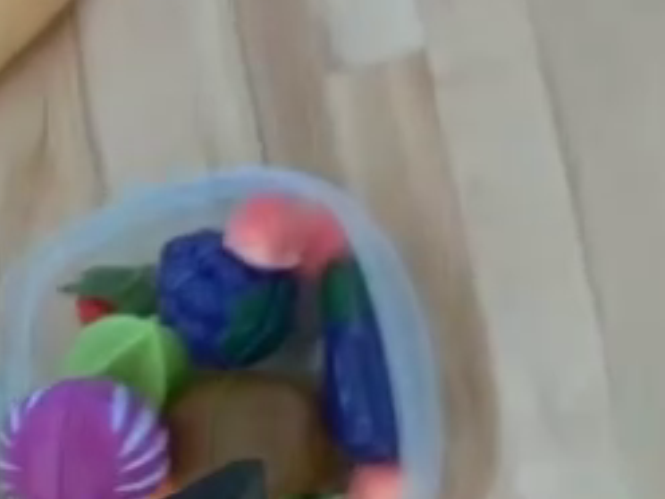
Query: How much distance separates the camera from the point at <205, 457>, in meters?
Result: Approx. 0.315 meters.
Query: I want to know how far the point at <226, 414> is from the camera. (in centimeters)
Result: Approx. 31.5 centimeters.
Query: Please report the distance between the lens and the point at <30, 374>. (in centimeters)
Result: Approx. 39.7 centimeters.
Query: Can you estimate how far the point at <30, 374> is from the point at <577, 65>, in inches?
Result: Approx. 10.5 inches.
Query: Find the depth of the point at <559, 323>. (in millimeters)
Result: Approx. 324 millimeters.
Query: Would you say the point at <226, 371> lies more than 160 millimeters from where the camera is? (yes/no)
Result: Yes.
